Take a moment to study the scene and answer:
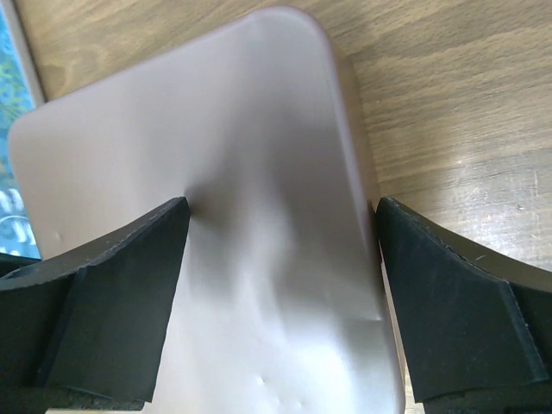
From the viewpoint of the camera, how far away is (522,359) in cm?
6.1

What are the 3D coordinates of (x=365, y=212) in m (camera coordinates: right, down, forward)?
(0.034, 0.001, 0.133)

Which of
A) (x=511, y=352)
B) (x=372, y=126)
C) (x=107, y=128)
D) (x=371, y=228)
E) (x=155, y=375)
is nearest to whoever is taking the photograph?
(x=511, y=352)

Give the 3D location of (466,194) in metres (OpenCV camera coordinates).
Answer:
(0.098, -0.008, 0.176)

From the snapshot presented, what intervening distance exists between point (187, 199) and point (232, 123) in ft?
0.131

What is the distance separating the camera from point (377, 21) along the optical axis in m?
0.182

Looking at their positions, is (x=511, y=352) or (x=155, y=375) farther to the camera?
(x=155, y=375)

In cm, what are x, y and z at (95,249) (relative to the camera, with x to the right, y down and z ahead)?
(-4.9, 1.0, 8.8)

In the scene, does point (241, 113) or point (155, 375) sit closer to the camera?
point (155, 375)

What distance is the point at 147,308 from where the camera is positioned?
4.17 inches

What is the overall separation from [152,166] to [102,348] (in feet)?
0.307

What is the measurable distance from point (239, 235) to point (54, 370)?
3.45 inches

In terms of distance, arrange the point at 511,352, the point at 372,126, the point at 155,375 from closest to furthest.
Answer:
the point at 511,352 < the point at 155,375 < the point at 372,126

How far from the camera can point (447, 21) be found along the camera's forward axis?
0.172m

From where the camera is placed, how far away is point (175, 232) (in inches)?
5.01

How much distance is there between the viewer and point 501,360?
6.6 centimetres

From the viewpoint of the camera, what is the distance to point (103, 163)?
0.165 metres

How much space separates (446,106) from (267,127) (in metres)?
0.103

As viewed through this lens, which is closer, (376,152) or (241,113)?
(241,113)

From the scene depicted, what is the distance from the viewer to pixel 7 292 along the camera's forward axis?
0.184 ft

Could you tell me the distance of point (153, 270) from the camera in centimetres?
10.9

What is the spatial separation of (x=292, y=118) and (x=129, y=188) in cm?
8.7
